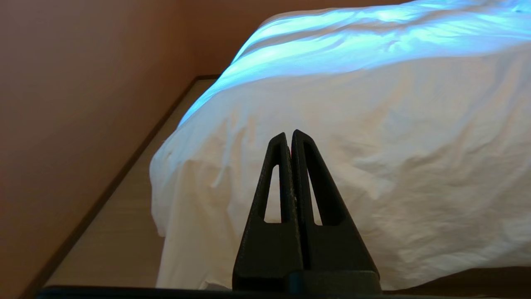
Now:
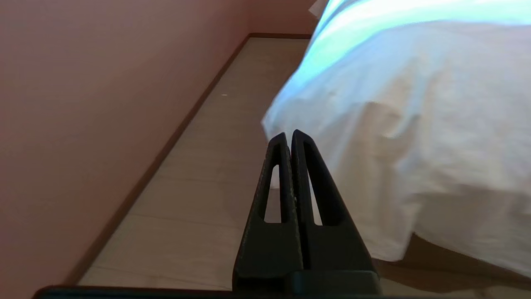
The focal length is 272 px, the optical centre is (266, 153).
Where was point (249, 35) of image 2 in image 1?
[196, 77]
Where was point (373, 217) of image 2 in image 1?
[231, 254]
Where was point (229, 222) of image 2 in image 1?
[154, 269]
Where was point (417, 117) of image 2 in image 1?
[228, 168]
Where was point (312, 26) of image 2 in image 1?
hidden
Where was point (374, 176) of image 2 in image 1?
[215, 220]
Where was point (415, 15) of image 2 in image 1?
[262, 71]
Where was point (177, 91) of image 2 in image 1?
[109, 144]
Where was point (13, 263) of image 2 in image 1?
out of view
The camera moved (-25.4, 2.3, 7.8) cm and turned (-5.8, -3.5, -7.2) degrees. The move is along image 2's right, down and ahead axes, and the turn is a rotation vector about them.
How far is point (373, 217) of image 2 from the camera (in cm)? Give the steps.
In image 1: (231, 254)
Lens distortion: small
Corrected for the turn = (231, 254) rotated by (5.8, 3.5, 7.2) degrees = (238, 219)
Parallax in x = 238 - 373 = -135 px
Pixels from centre = 238 - 266 = -28 px
Depth = (focal length * move right - pixels from centre * move ahead) / parallax = (272 * (-25.4) - (-28) * 7.8) / (-135) = (-6908.8 - (-218.4)) / (-135) = -6690.4 / (-135) = 49.6 cm
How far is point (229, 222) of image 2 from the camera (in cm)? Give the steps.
In image 1: (154, 269)
Lens distortion: small
Corrected for the turn = (154, 269) rotated by (5.8, 3.5, 7.2) degrees = (165, 223)
Parallax in x = 165 - 229 = -64 px
Pixels from centre = 165 - 266 = -101 px
Depth = (focal length * move right - pixels from centre * move ahead) / parallax = (272 * (-25.4) - (-101) * 7.8) / (-64) = (-6908.8 - (-787.8)) / (-64) = -6121 / (-64) = 95.6 cm
